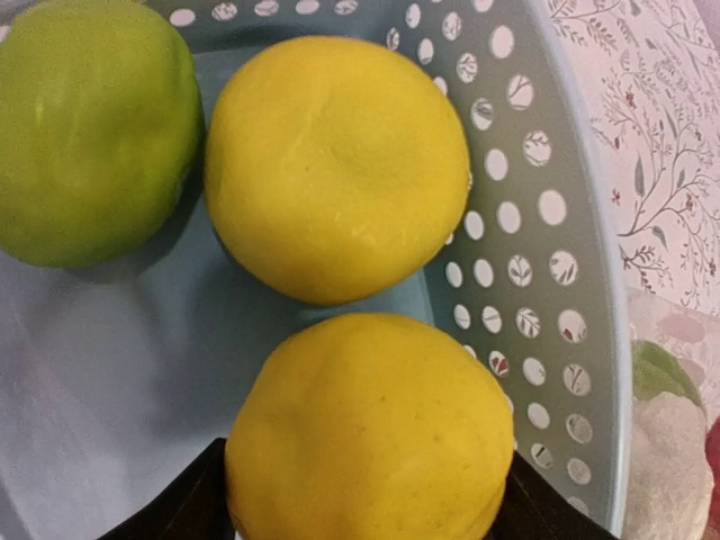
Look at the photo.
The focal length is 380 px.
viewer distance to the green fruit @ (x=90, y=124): 0.060 m
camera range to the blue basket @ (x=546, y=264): 0.089 m
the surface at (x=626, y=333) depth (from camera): 0.074 m
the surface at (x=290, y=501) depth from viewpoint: 0.060 m
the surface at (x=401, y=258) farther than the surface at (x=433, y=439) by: 0.027 m
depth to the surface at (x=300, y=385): 0.075 m
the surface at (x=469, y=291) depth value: 0.121 m
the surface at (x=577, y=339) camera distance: 0.084 m
